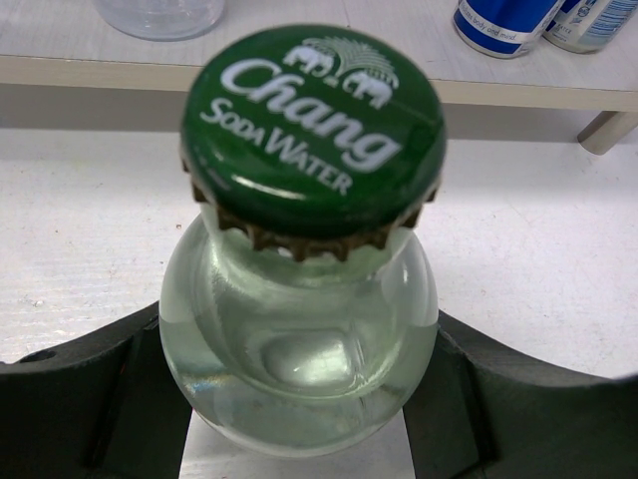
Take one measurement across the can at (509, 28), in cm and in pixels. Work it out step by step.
Physical size ≈ 4.8 cm
Edge pixels: (456, 28), (545, 28)
Apparent size = 545 - 456 = 89 px
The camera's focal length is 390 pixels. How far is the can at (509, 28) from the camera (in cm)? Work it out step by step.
Depth = focal length · physical size / apparent size = 390 · 4.8 / 89 = 21.0 cm
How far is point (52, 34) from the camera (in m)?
0.18
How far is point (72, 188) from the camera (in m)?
0.22
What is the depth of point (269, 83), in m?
0.06
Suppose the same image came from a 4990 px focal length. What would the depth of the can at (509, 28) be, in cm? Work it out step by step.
Depth = focal length · physical size / apparent size = 4990 · 4.8 / 89 = 269.1 cm
